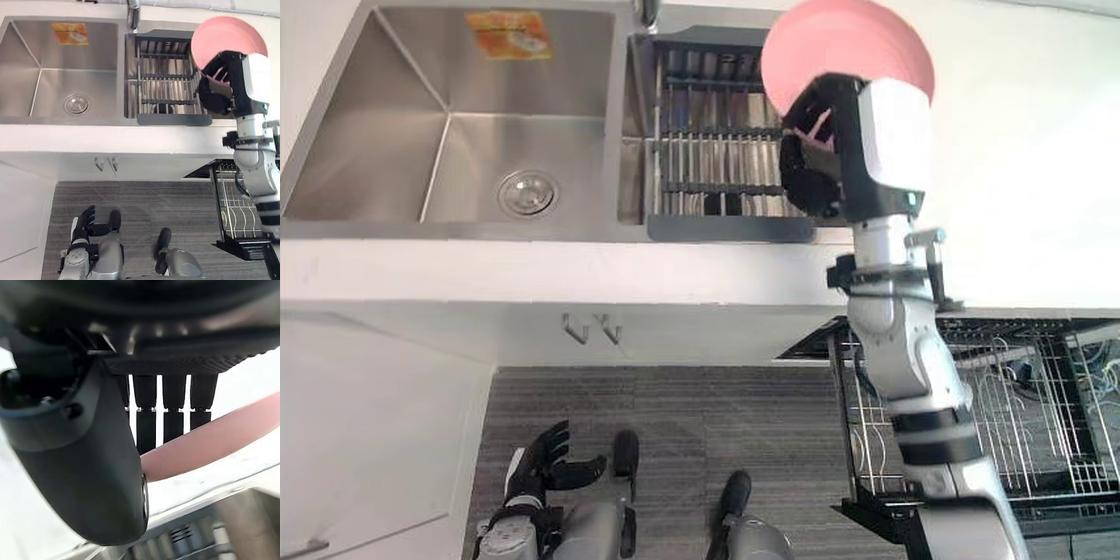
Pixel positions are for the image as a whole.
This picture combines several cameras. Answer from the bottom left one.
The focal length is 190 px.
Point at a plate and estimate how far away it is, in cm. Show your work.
Position in the image: (225, 433)
Edge pixels: (216, 419), (231, 452)
Span in pixels = sqrt((231 - 216)^2 + (452 - 419)^2) = 36 px
Real span: about 1.9 cm
Distance = focal length * real span / span in pixels = 190 * 1.9 / 36 = 10.0 cm
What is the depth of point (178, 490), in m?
0.526
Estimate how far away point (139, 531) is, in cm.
7.7
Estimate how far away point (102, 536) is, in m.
0.068
